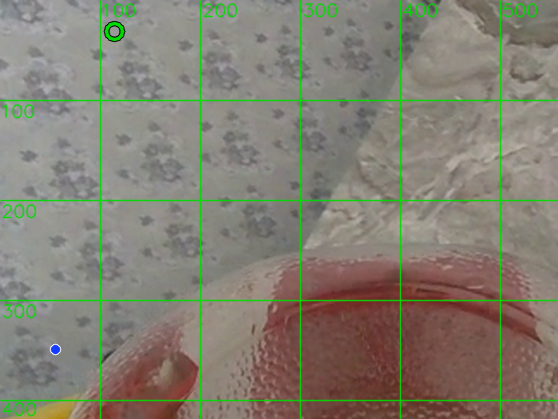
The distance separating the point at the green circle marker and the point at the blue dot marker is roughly 31.6 cm.
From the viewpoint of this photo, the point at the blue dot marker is 70.6 cm away.
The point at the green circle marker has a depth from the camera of 67.7 cm.
